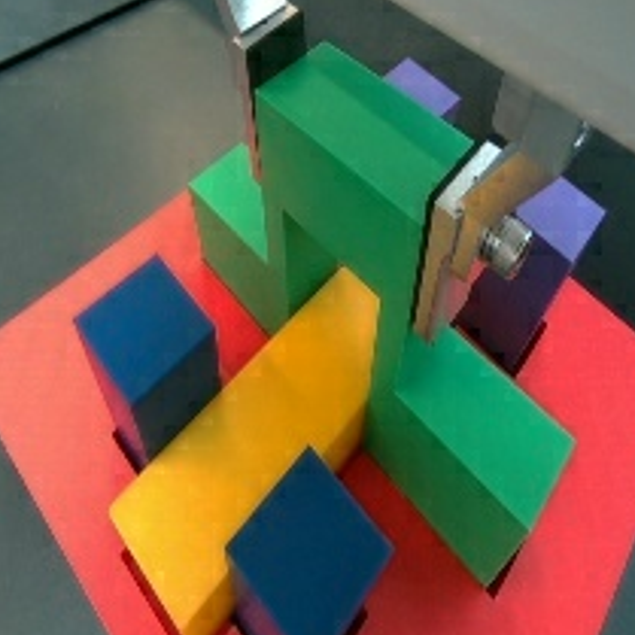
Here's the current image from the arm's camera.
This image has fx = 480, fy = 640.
As seen in the photo, which lies farther from the camera: the point at (259, 229) or the point at (129, 250)? the point at (129, 250)
As seen in the photo, which lies farther from the camera: the point at (521, 120) or the point at (508, 587)? the point at (508, 587)
As seen in the photo, which lies farther from the camera: the point at (350, 366) or the point at (308, 615)? the point at (350, 366)
Give me the depth of the point at (527, 593). 16.8 cm
Judging from the image, how far is the point at (308, 615) from the point at (508, 587)? 9.6 cm
Based on this photo, what's the distance between the point at (350, 366) and the point at (527, 593)? 8.9 cm
What's the spatial distance between the point at (129, 250) and the point at (259, 229)? 7.6 cm
